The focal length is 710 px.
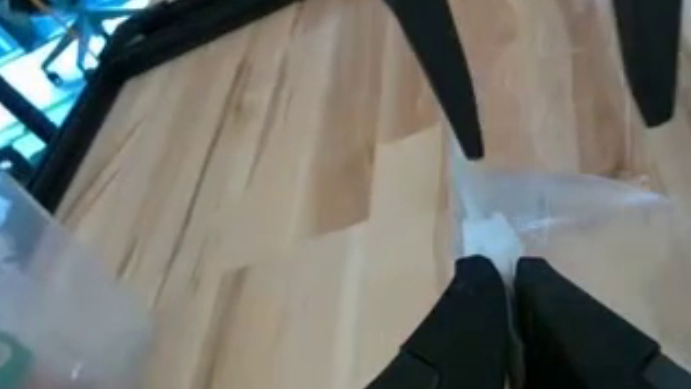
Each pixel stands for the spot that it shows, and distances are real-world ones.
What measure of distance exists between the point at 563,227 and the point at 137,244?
278 millimetres

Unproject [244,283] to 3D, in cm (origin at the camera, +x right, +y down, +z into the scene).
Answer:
(-5.1, 4.6, 37.2)

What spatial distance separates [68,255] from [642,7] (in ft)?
0.99

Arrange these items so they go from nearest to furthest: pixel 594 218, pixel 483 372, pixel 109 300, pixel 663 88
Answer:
1. pixel 483 372
2. pixel 663 88
3. pixel 594 218
4. pixel 109 300

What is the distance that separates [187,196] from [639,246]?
295 mm

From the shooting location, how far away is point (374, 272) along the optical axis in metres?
0.33

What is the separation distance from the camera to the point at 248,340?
13.41 inches

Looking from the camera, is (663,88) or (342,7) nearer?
(663,88)

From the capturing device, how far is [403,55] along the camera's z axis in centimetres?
44.2

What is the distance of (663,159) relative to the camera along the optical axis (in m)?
0.28

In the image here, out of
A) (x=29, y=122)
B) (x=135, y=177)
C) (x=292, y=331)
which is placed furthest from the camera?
(x=29, y=122)

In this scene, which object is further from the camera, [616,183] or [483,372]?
[616,183]

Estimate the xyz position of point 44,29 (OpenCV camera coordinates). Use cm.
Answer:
(-146.5, -81.5, 359.0)

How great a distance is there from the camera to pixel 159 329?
1.260 ft

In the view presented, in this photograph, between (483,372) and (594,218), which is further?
(594,218)

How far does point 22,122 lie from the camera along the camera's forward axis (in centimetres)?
307.4

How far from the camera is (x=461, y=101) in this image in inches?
5.71

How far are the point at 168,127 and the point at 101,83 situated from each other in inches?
5.60

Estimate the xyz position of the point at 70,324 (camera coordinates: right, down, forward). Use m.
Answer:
(-0.127, 0.061, 0.346)

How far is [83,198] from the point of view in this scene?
54.1 cm

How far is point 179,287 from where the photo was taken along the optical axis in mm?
400

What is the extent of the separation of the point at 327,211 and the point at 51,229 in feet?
0.43

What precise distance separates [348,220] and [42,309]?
0.15m
